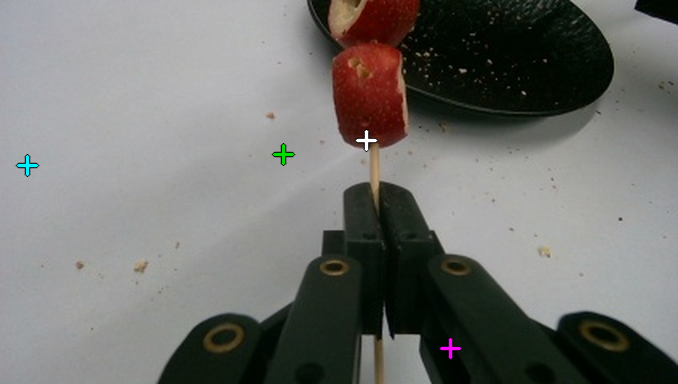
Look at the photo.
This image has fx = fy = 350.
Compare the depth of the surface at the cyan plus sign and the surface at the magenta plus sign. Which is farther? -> The surface at the cyan plus sign.
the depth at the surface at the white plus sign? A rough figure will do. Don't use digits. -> Four inches.
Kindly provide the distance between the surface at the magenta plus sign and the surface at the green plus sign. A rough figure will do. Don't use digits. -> Five inches.
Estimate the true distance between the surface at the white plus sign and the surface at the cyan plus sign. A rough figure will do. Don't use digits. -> Six inches.
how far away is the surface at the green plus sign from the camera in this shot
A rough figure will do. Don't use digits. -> Seven inches.
